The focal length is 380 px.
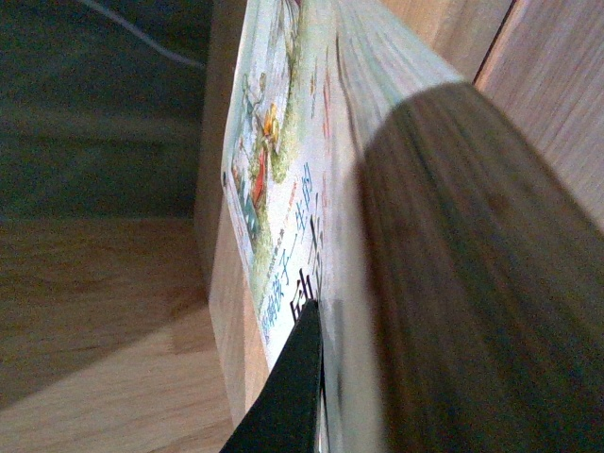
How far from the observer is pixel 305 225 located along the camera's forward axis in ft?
0.353

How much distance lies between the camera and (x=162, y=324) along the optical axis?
326mm

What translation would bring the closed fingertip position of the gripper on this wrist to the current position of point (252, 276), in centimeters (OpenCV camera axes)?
(-2.9, -0.3, 6.1)

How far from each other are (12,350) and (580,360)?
34.7 cm

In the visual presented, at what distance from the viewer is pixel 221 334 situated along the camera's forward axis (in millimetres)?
303

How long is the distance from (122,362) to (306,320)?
0.261 metres

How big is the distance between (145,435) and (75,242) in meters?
0.234

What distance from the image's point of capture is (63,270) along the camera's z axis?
1.164 ft

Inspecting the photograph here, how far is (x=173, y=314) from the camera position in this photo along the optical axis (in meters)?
0.336

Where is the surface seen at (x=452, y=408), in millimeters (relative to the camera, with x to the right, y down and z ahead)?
(29, 34, 71)

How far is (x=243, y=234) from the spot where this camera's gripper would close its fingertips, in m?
0.087

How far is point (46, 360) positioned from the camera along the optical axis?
27.7 cm

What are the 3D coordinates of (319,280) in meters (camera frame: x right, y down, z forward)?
(0.004, 0.012, 0.094)

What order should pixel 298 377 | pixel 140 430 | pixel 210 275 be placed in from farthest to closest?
pixel 210 275
pixel 140 430
pixel 298 377

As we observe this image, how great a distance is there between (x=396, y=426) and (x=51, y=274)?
380 mm

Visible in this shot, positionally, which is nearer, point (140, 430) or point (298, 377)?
point (298, 377)

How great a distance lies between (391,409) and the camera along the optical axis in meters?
0.065

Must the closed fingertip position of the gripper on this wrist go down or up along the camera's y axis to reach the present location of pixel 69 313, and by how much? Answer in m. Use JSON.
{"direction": "down", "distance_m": 0.047}

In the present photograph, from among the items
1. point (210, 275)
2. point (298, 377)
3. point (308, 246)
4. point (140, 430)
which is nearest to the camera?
point (298, 377)

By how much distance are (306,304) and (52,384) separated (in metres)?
0.266

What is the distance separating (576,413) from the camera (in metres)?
0.068

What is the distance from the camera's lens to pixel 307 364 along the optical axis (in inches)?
2.89

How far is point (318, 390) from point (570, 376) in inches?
1.91

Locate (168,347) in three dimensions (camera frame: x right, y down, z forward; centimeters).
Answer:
(-11.0, 9.6, 30.8)

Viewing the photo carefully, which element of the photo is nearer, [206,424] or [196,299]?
[206,424]

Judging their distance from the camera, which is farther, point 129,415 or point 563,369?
point 129,415

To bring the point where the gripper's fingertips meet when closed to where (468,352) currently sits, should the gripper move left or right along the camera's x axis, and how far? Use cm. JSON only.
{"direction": "right", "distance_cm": 2.6}
